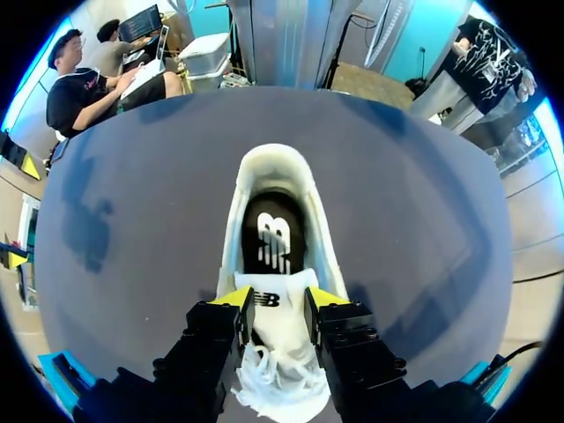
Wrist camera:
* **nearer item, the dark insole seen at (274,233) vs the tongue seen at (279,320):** the tongue
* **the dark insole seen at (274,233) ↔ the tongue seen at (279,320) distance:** 84mm
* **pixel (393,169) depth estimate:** 249mm
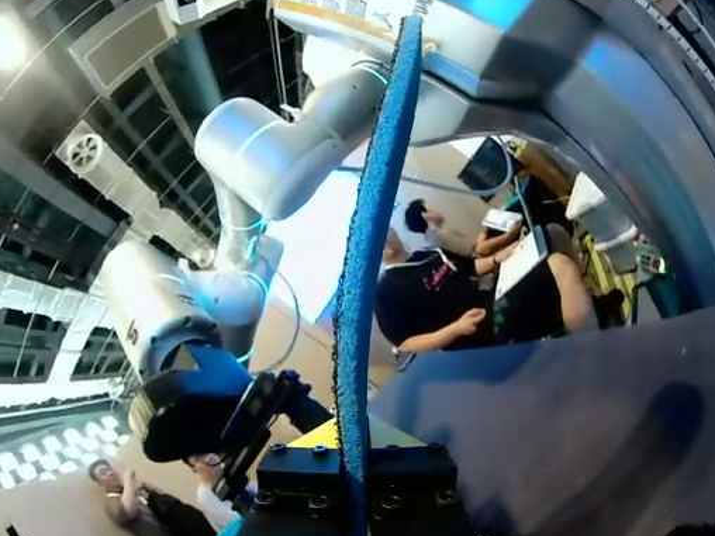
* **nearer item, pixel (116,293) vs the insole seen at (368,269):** the insole seen at (368,269)
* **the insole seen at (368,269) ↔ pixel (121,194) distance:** 5555mm
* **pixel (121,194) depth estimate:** 3744mm
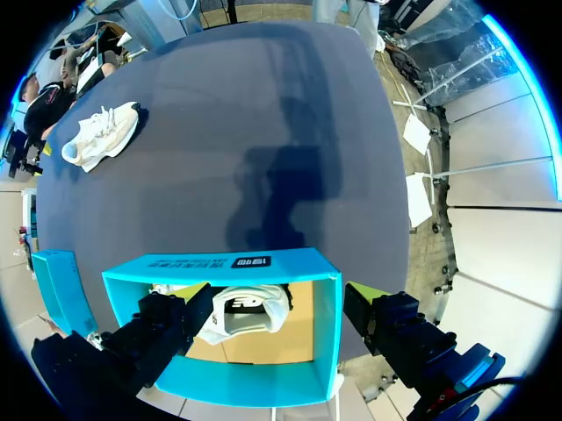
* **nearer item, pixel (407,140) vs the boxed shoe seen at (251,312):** the boxed shoe seen at (251,312)
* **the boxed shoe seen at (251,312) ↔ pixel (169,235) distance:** 221mm
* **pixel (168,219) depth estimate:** 330mm
